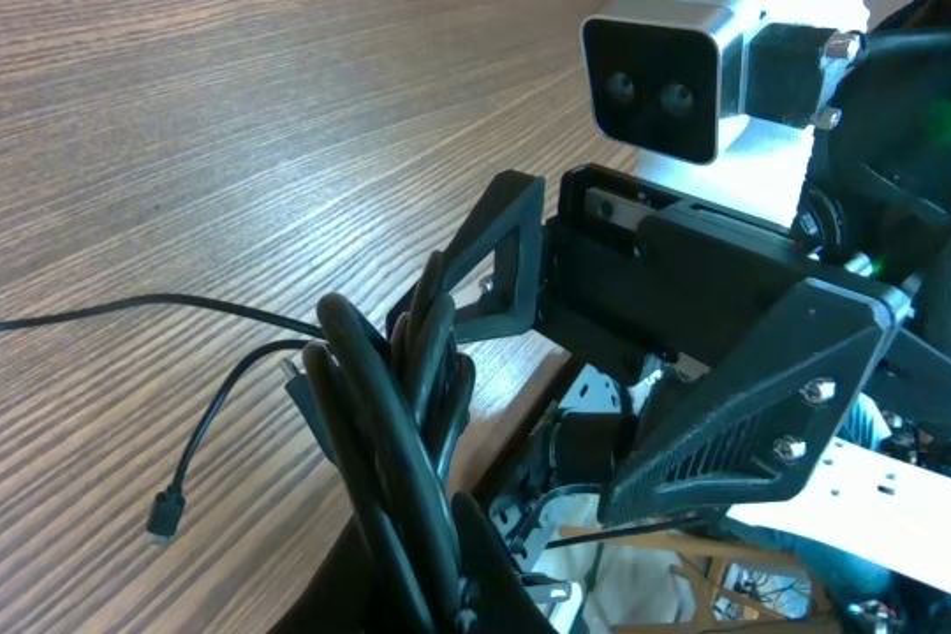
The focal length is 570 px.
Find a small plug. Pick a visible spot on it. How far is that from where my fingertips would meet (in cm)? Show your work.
Where the fingertips would meet: at (416, 520), depth ≈ 9.5 cm
Small plug: at (168, 508), depth ≈ 27.7 cm
Forward = object depth − fingertip depth = 27.7 − 9.5 = 18.2 cm
Right of the fingertips ≈ -12.3 cm
Down from the fingertips ≈ 5.9 cm
Distance = √(forward² + right² + down²) = √(18.2² + (-12.3)² + 5.9²) = 22.7 cm
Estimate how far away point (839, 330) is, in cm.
13.4
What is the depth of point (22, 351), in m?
0.246
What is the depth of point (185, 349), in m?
0.294
